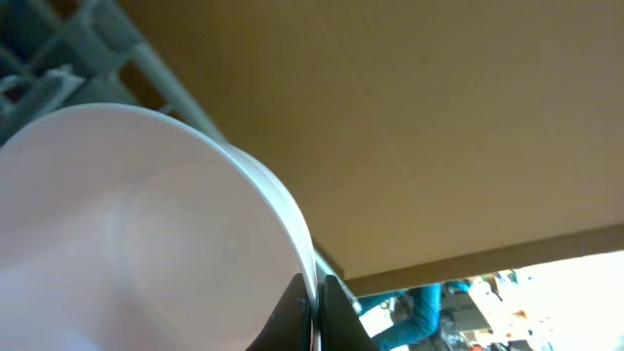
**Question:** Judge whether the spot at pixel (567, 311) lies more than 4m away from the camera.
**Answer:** no

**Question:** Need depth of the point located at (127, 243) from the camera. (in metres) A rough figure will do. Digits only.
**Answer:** 0.15

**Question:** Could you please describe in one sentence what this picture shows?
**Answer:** A smooth, rounded white object fills the lower left close to the camera, with dark gripper tips at its edge, a grey rack and a broad tan surface behind it, and a blurry, cluttered background at the lower right.

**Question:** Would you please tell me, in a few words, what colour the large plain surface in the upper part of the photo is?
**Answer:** Tan or brown

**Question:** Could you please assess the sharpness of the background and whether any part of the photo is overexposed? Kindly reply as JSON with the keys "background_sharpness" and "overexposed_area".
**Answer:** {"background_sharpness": "blurry", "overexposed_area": true}

